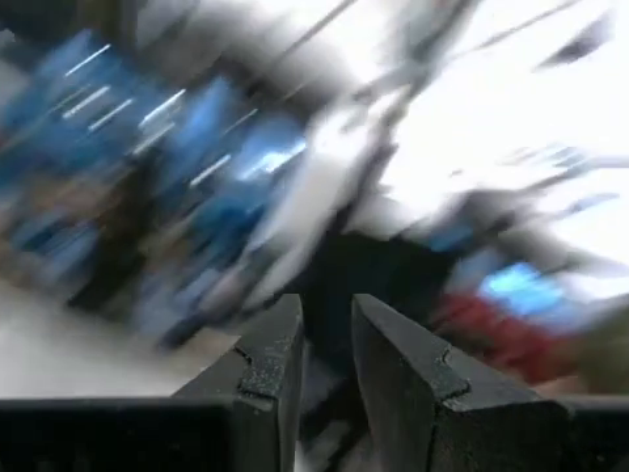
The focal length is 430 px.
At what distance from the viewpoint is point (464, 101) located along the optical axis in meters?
1.429

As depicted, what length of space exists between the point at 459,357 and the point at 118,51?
5.084 feet

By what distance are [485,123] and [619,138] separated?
44.0 centimetres

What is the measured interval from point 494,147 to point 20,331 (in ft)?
4.652

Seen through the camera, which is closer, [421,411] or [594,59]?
[421,411]

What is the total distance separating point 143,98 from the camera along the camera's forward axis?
4.387 ft

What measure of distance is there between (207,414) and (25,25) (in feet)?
5.396

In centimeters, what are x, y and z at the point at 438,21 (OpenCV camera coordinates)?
(40.0, -69.8, 140.7)

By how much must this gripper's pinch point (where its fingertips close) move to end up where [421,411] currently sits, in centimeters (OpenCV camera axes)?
(1.3, 0.6, -4.6)

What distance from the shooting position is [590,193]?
1.480 metres

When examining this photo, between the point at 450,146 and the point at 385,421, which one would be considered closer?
the point at 385,421

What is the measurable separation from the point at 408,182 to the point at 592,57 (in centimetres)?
70.6

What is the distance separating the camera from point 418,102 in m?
1.424

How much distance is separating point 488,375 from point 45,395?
48.4cm

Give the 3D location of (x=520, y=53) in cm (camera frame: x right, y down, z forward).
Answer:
(66.3, -59.0, 140.9)

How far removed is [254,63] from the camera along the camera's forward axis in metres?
1.389

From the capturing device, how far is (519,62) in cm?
141.3

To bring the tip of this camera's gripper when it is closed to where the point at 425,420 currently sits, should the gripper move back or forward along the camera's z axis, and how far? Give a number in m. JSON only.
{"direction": "back", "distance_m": 0.048}

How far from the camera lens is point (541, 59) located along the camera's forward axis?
1412 millimetres

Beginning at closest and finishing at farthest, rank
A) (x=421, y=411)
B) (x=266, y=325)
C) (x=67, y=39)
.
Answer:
1. (x=421, y=411)
2. (x=266, y=325)
3. (x=67, y=39)

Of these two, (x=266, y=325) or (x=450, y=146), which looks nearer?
(x=266, y=325)

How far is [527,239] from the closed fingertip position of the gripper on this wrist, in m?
1.549

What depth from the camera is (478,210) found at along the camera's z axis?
1455mm

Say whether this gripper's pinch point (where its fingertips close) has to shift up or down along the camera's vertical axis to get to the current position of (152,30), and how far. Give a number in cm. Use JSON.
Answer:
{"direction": "up", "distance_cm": 68.7}

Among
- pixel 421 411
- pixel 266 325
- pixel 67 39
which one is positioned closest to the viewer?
pixel 421 411

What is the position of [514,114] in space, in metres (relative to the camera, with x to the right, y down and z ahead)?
(0.657, -0.400, 1.440)

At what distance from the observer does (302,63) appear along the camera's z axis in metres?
1.400
